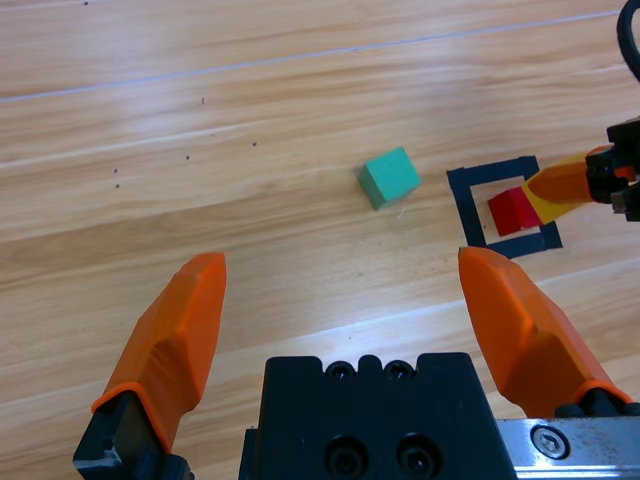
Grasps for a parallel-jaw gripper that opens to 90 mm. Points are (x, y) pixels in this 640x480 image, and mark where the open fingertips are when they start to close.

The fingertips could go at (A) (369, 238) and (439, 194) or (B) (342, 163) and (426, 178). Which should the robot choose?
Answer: B

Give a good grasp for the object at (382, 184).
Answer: [[366, 158], [393, 216]]

